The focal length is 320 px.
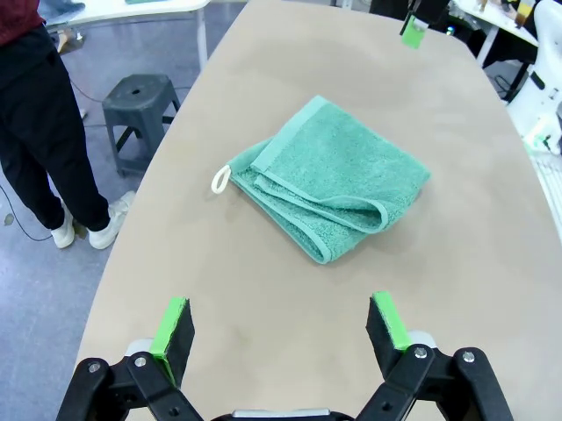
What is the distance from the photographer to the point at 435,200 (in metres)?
0.368

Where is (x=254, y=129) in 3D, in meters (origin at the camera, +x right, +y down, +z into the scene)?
(-0.034, -0.116, 0.414)

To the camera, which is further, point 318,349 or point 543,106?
point 543,106

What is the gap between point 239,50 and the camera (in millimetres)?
537

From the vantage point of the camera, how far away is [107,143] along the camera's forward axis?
1.595 m

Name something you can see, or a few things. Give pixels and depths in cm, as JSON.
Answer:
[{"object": "grey stool", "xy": [136, 97], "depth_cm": 116.3}, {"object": "towel", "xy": [329, 184], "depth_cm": 35.1}]

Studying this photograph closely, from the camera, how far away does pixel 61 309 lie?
1.083 m

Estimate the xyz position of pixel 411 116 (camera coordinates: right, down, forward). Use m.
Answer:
(0.209, -0.158, 0.459)

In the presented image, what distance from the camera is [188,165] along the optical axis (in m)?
0.374

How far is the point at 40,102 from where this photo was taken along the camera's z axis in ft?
2.083

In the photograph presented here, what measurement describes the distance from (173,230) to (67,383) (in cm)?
112.7

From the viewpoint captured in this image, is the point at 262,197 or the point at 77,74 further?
the point at 77,74

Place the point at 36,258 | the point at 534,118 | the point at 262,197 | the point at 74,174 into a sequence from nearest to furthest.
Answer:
the point at 262,197, the point at 534,118, the point at 74,174, the point at 36,258

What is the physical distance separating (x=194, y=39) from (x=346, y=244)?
8.423ft

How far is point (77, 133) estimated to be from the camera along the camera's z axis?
819 millimetres

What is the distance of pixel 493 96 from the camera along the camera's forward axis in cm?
54.2

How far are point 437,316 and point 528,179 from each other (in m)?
0.322

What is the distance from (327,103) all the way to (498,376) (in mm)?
395
